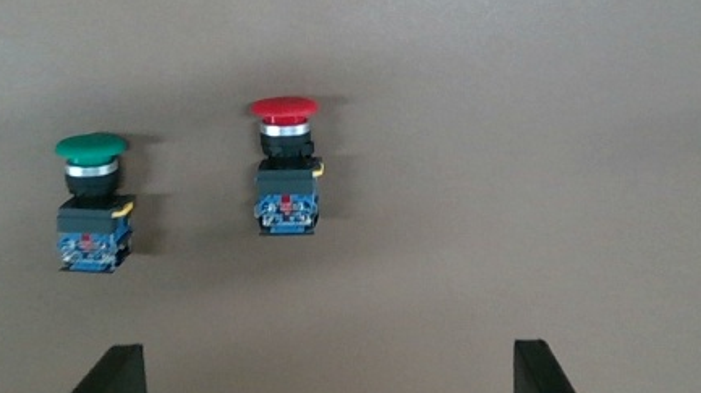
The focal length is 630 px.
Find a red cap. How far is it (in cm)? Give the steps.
Pixel: (282, 110)
Edges: (251, 111), (316, 111)
Size in pixels = 316 − 251 = 65 px
True size ≈ 3.7 cm
Distance from the camera = focal length × true size / size in pixels = 630 × 3.7 / 65 = 35.9 cm
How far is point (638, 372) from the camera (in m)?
0.411
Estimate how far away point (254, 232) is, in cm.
39.6
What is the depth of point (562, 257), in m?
0.399
